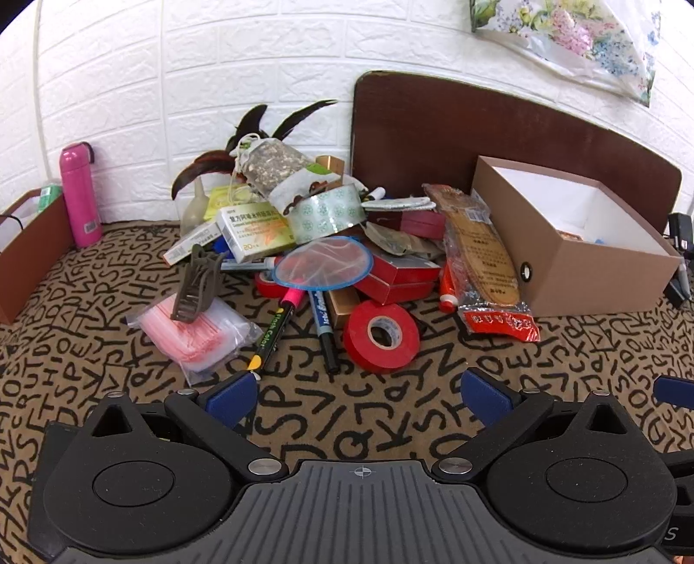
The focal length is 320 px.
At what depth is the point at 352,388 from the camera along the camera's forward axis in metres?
0.292

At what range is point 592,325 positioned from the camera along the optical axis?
1.205ft

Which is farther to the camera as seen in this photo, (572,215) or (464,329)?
(572,215)

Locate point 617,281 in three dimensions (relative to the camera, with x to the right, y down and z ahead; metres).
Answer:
(0.352, -0.019, 0.341)

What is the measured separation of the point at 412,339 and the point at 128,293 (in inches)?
14.61

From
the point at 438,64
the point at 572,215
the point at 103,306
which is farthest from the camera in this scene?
the point at 572,215

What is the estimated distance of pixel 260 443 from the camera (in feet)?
0.780

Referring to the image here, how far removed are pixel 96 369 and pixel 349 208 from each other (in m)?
0.344

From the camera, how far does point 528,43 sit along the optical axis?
1.180ft

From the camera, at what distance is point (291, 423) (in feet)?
0.843

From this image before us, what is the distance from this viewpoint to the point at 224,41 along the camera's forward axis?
35.7cm

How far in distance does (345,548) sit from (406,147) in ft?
1.766

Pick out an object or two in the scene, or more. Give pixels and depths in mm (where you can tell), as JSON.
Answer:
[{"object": "packaged insole", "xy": [484, 256], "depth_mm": 382}, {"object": "open tan box", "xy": [577, 260], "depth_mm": 313}, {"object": "patterned tape roll", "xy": [328, 213], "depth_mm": 343}, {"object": "red tape roll", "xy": [382, 335]}, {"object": "brown paper bag", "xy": [31, 243]}, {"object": "pink flask", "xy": [80, 195]}]

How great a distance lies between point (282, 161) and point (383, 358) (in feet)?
0.798

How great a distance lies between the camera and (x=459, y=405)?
0.280 m

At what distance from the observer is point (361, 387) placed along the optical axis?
11.58 inches

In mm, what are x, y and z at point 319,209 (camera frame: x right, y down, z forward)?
(-44, -92, 341)
